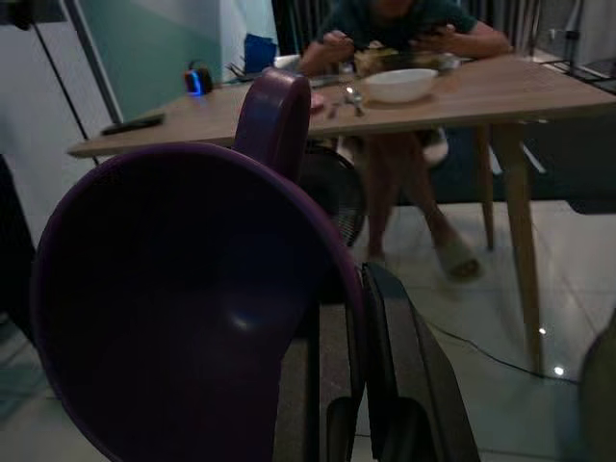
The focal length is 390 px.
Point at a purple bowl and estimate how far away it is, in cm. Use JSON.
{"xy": [193, 299], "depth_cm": 13.6}
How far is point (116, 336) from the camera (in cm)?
11.2
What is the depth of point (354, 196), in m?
0.958
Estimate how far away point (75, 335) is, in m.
0.100
